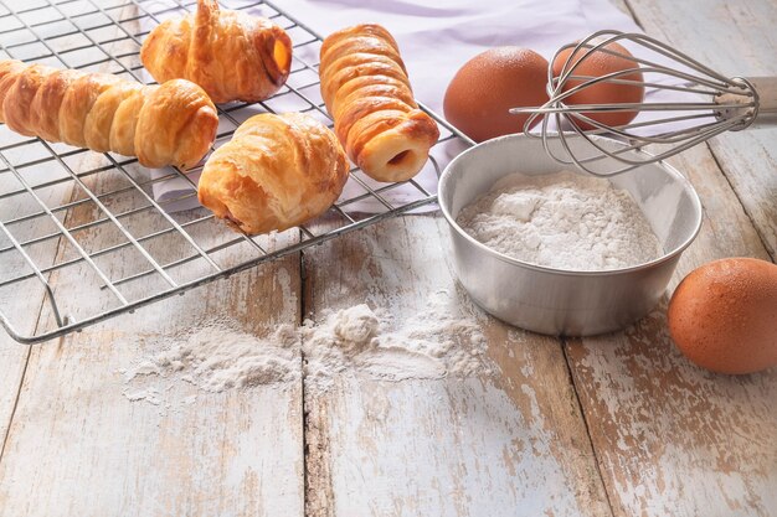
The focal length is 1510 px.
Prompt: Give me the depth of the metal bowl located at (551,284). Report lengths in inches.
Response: 25.5

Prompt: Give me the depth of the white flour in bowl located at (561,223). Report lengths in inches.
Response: 27.4

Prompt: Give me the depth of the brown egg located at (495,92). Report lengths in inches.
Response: 31.0

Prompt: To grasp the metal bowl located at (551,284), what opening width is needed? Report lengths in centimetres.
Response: 10.0

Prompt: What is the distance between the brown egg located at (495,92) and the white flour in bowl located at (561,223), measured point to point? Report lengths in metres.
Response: 0.119

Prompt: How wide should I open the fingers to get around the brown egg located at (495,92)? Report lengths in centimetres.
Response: 4.6

